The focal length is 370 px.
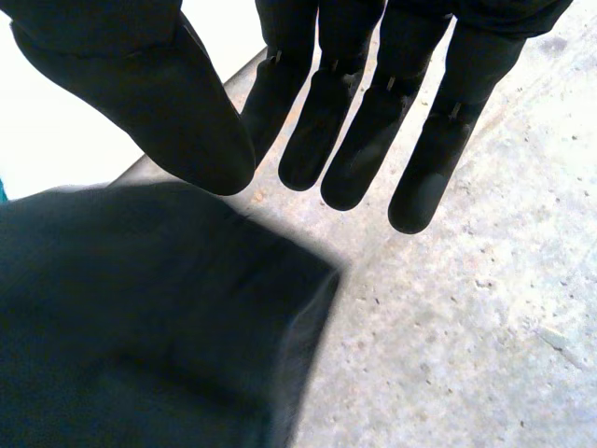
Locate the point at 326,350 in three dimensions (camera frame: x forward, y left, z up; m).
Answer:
(0.635, -0.055, -0.224)

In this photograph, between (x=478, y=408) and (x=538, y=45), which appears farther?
(x=538, y=45)

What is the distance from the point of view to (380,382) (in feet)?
1.946

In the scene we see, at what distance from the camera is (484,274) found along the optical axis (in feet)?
2.012

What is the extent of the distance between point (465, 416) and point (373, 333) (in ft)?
0.580

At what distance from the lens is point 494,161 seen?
2.248ft

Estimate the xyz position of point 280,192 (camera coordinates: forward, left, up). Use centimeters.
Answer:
(78.5, 3.2, 6.0)

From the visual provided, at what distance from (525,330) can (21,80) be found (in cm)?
96.4

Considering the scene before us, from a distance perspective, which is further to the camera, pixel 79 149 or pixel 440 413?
pixel 79 149

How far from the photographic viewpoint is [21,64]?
0.652 meters

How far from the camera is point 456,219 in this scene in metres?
0.664

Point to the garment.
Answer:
[122,318]

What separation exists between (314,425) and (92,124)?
0.751m

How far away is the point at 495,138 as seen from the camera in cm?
70.2

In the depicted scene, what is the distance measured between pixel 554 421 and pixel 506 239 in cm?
27.4

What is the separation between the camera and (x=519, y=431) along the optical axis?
52.0 centimetres

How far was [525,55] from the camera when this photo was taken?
0.751 meters
